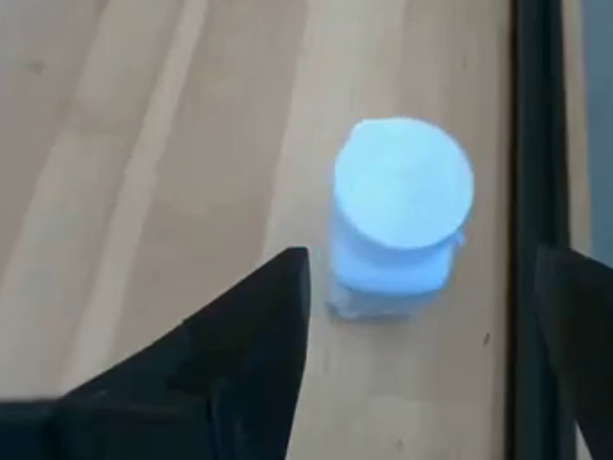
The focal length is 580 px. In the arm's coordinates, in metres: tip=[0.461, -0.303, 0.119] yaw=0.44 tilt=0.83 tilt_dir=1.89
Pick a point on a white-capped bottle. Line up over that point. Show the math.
White-capped bottle: at (400, 220)
Going straight down, the gripper lands at: (364, 366)
Gap right in the image ≈ 0.000 m
Gap up in the image ≈ 0.026 m
Image right, in the arm's axes = (cos(yaw), sin(yaw)) = (cos(0.44), sin(0.44)) = (0.905, 0.426)
Image up, in the arm's axes = (-sin(yaw), cos(yaw)) = (-0.426, 0.905)
Move = gap right × image right + gap up × image up = 0.000 × (0.905, 0.426) + 0.026 × (-0.426, 0.905) = (-0.011, 0.024) m
Target = tip + move = (0.461, -0.303) + (-0.011, 0.024) = (0.450, -0.279) m
Length of the move = √((-0.011)² + 0.024²) = 0.026 m
Already lined up (within 0.02 m)? 0.026 ≥ 0.02, so no
